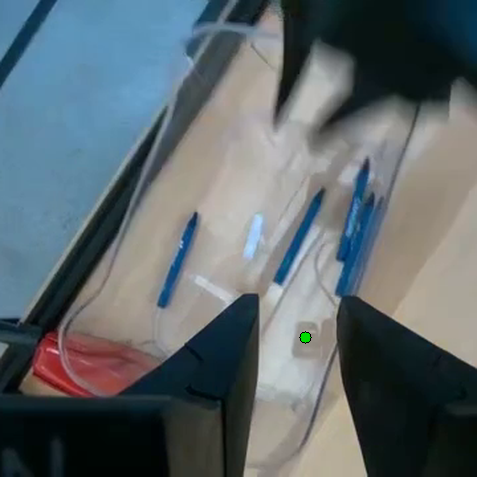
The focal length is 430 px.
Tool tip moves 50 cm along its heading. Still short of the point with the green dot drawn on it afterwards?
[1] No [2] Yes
[1]
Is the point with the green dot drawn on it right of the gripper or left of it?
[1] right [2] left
[1]
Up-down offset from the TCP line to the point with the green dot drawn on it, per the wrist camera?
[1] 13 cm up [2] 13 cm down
[2]
